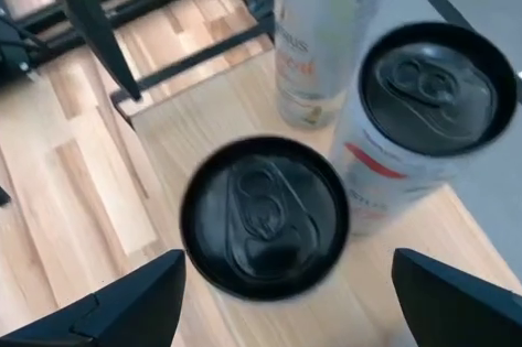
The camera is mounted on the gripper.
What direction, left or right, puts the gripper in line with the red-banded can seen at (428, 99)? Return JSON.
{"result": "right"}
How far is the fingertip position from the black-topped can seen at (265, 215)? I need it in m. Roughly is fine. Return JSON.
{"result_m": 0.02}
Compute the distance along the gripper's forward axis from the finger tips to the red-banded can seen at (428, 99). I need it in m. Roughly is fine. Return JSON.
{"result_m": 0.03}
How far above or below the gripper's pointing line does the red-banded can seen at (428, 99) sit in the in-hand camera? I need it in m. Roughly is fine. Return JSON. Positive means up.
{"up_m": 0.05}
